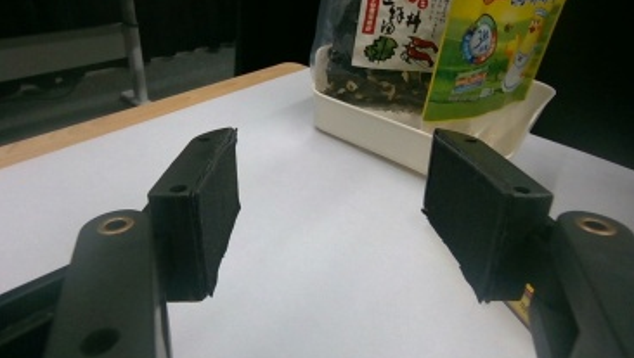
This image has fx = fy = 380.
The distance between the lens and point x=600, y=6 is 53.7 centimetres.
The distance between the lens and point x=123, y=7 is 158.1 centimetres.
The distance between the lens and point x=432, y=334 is 24.6 centimetres.
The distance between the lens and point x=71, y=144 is 37.3 centimetres.
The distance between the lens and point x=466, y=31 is 32.4 centimetres.
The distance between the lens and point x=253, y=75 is 61.1 centimetres.
